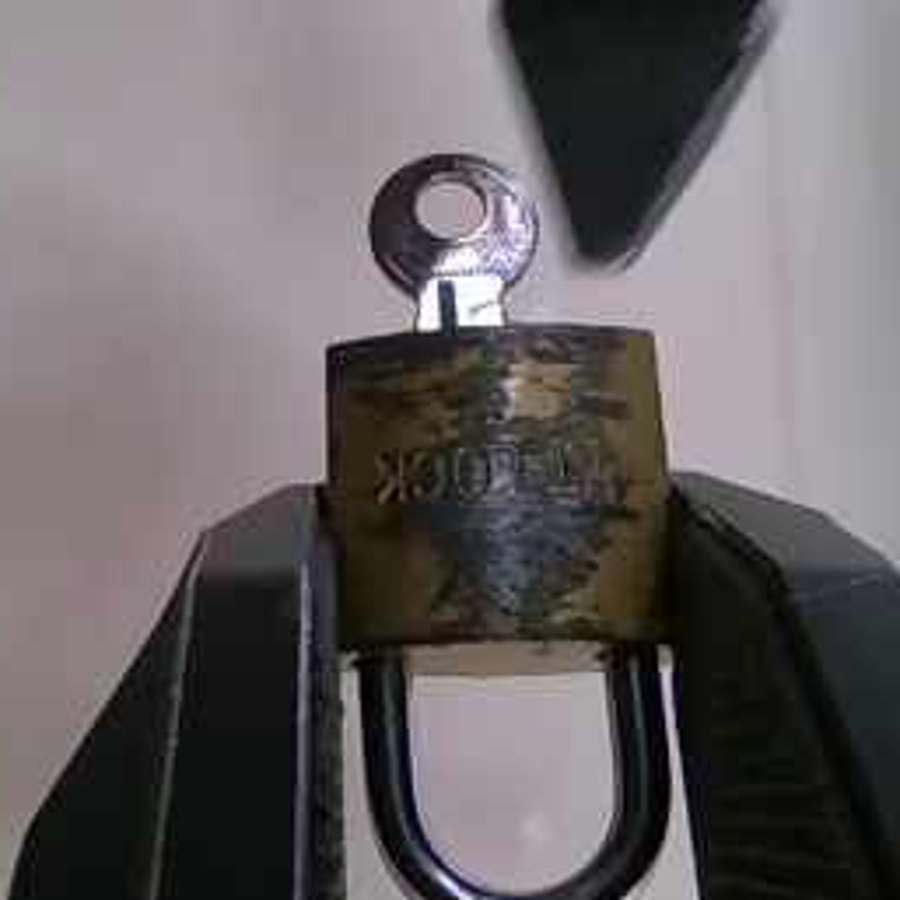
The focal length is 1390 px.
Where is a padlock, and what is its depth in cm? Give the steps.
Position in the image: (495, 450)
Edge pixels: (337, 549), (663, 549)
Size in pixels = 663 - 337 = 326 px
Real size ≈ 2.2 cm
Depth = focal length × real size / size in pixels = 1390 × 2.2 / 326 = 9.4 cm
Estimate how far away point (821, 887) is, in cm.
6.4
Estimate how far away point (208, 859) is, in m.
0.06
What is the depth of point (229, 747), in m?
0.07
